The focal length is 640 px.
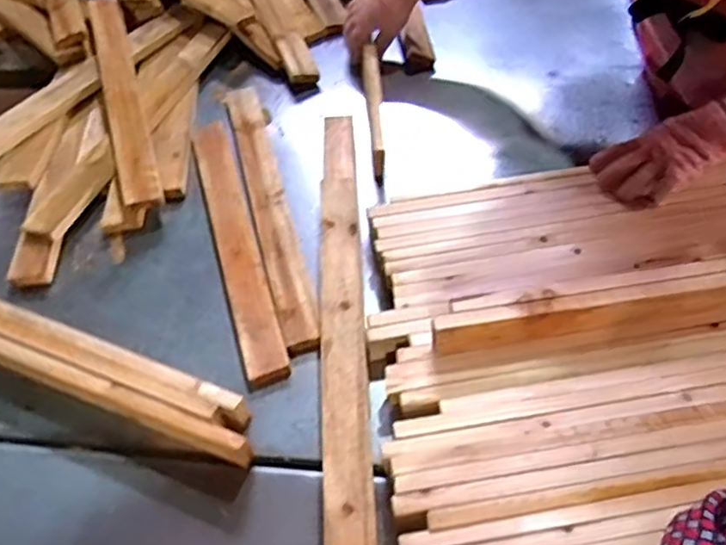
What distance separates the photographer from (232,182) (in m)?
0.895

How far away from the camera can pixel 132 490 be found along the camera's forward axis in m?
0.671

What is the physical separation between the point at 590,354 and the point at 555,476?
143 mm

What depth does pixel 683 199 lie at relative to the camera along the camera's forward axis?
2.508ft

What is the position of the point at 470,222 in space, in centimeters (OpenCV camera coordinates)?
(13.5, -6.3, 79.2)

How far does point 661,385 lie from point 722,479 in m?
0.102

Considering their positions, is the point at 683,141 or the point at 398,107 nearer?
the point at 683,141

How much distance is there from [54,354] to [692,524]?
0.634 meters

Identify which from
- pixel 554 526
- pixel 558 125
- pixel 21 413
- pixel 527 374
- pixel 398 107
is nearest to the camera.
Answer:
pixel 554 526

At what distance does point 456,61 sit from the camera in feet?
3.540

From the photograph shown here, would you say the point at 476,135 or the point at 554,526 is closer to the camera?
the point at 554,526

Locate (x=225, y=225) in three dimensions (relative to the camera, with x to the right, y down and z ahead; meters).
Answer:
(-0.181, -0.063, 0.854)

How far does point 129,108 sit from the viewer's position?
3.131 feet

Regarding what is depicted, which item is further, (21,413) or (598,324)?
(21,413)

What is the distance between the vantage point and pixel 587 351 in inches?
26.19

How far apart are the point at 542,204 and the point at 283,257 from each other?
33.4 centimetres

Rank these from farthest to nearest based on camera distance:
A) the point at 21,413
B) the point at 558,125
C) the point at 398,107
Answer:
the point at 398,107, the point at 558,125, the point at 21,413

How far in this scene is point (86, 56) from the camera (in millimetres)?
1035

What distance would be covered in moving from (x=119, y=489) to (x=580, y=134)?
769mm

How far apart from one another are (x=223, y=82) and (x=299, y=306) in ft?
1.546

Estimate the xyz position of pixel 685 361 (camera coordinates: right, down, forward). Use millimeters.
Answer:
(337, 93, 645)

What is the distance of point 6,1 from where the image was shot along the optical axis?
1.158 meters

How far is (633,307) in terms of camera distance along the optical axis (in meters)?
0.649
